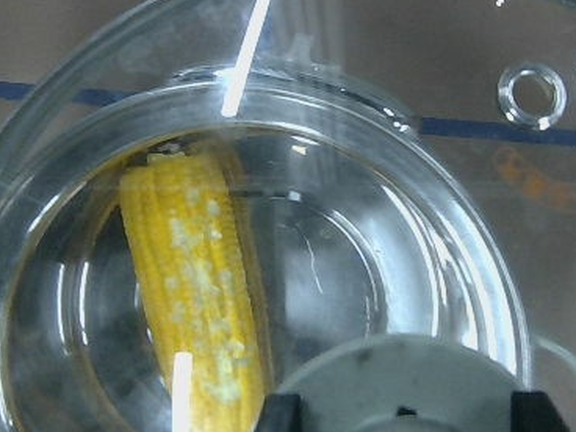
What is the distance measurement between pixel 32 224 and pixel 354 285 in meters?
0.166

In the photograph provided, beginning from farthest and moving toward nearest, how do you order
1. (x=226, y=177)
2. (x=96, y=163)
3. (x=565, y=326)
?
1. (x=565, y=326)
2. (x=226, y=177)
3. (x=96, y=163)

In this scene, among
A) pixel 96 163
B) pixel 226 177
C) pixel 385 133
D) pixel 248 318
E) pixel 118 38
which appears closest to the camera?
pixel 118 38

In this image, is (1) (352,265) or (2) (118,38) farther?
(1) (352,265)

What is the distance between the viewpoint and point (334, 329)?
34.8 cm

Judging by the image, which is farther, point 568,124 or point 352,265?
point 568,124

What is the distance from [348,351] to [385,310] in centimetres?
19.1

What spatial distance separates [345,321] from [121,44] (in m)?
0.199

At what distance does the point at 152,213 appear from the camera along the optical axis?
12.09 inches

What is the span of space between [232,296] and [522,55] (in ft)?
0.716

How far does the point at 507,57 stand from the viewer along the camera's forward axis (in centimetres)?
40.3

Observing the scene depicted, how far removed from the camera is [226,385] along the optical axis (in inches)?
12.55

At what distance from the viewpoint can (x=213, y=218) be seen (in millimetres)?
311

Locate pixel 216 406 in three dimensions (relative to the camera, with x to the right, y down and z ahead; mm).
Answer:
(-29, 80, 315)

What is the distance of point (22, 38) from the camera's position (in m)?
0.430

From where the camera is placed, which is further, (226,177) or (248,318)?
(248,318)

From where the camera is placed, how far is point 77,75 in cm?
19.0

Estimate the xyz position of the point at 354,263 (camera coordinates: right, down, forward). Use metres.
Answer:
(0.030, 0.022, 0.332)

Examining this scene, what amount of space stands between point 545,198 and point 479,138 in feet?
0.176

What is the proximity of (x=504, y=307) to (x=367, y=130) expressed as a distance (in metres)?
0.097

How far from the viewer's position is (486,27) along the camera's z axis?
401 millimetres

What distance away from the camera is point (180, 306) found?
31.3 centimetres

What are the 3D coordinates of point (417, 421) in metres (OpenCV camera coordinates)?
(0.025, 0.039, 0.139)
